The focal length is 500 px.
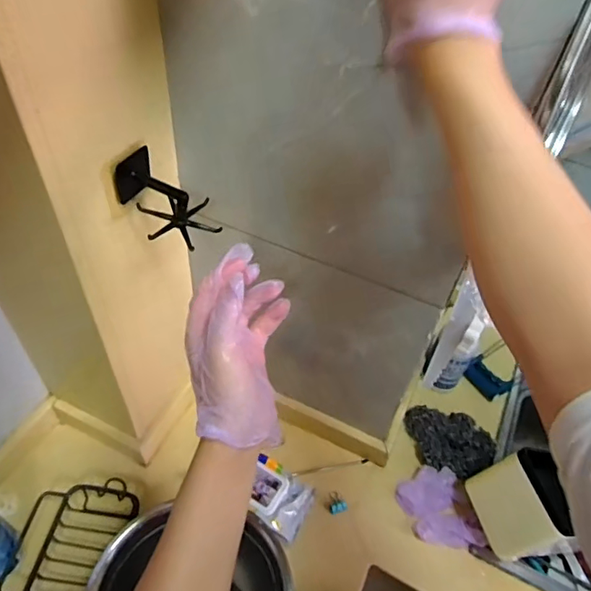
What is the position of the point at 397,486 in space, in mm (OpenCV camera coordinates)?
(158, 297, 783)

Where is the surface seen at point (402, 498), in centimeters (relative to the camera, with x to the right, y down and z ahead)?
(16.4, 31.0, 76.9)

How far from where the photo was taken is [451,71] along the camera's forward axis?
31.1 cm

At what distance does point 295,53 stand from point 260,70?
1.62 inches

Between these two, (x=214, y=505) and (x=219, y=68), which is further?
(x=219, y=68)

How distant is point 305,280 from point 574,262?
524mm

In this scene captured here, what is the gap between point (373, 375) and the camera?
831 millimetres

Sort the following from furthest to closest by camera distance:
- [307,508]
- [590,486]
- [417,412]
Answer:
[417,412] → [307,508] → [590,486]

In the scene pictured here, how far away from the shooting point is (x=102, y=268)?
527 millimetres

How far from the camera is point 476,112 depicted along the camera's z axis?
31.2cm

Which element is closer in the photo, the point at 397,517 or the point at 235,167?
the point at 235,167

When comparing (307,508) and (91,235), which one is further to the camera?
(307,508)

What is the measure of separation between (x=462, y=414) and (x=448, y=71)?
65.4 cm

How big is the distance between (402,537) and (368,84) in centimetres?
62.7

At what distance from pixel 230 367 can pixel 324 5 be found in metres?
0.29

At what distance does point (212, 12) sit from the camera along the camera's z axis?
442mm

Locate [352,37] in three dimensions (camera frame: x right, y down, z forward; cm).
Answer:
(4.6, -20.7, 40.4)

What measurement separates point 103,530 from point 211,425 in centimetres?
50.0

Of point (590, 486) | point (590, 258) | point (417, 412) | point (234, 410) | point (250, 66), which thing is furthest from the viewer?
point (417, 412)

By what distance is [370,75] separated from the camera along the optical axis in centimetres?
41.4

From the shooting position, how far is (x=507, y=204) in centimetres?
31.6

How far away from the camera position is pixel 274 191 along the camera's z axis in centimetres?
55.3

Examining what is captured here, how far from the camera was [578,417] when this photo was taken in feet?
0.91
